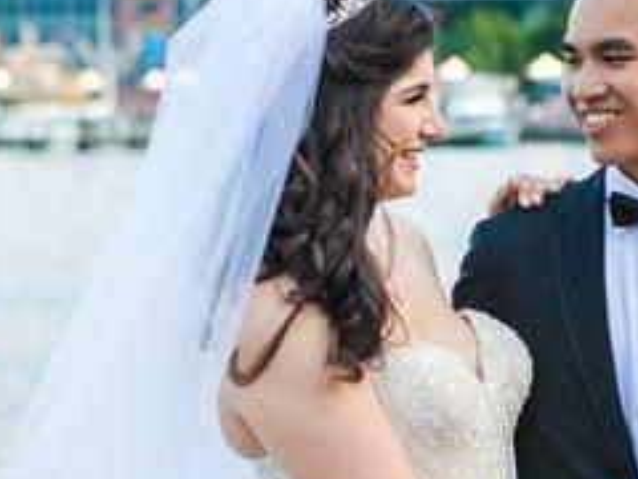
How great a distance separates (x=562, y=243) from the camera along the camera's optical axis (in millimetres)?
3784

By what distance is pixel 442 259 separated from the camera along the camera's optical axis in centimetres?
3569

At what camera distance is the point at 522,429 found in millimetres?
3749

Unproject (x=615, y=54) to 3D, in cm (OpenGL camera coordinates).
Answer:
(45, 28, -371)

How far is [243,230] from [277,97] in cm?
21

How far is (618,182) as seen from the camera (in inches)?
149

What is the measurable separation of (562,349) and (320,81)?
0.55m

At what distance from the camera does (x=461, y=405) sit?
3.60 metres

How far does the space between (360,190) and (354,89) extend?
0.17 metres

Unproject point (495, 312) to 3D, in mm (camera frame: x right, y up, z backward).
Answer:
(280, -115, -3858)

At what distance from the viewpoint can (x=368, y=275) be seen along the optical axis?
351 cm

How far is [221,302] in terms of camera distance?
12.0 feet

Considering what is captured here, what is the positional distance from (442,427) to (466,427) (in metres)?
0.04

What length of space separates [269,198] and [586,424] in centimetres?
58

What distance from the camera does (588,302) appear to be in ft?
12.1

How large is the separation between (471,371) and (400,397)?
0.45 ft

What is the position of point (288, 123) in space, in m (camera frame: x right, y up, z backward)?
(-0.05, 0.18, -3.67)

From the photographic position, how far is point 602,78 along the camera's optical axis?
370 cm
